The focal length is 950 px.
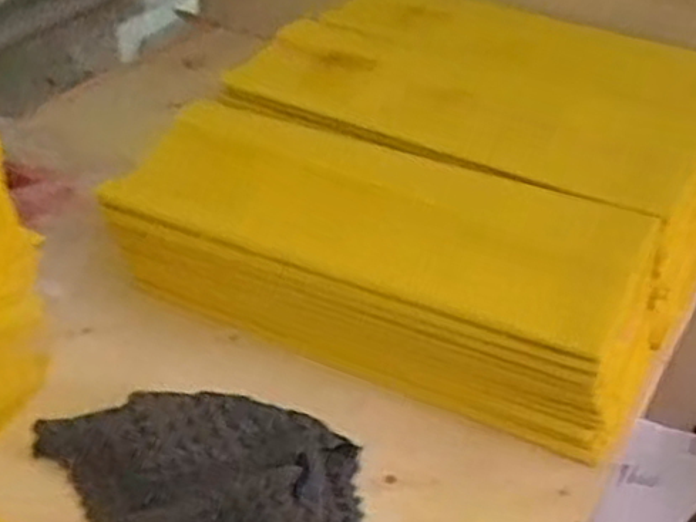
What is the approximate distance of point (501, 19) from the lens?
822 mm

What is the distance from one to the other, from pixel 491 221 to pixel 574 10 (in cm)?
37.6

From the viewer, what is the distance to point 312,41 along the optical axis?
82.3 centimetres

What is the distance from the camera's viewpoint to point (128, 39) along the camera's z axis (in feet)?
4.00

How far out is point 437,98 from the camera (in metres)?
0.76

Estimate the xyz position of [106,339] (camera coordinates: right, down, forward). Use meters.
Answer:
(-0.172, 0.057, 0.690)

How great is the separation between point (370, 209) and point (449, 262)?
64 millimetres

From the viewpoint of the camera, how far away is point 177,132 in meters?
0.71

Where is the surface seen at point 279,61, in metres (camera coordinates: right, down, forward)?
(-0.055, -0.163, 0.796)

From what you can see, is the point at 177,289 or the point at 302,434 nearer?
the point at 302,434

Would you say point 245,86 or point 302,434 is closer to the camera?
point 302,434

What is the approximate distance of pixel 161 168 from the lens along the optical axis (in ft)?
2.28

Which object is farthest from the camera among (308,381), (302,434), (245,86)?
(245,86)

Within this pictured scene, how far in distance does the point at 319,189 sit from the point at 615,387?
0.24 m

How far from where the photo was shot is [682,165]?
75.9 cm

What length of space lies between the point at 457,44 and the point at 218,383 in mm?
337

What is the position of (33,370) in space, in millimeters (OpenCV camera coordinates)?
(-200, 71, 619)

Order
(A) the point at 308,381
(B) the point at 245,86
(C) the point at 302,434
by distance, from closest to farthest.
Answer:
(C) the point at 302,434
(A) the point at 308,381
(B) the point at 245,86

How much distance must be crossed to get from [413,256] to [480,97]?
0.18 metres

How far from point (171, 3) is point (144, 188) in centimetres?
56.2

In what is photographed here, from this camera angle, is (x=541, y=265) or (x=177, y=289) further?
(x=177, y=289)

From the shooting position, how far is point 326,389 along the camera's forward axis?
0.65 m

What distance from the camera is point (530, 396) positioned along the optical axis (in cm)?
60.4
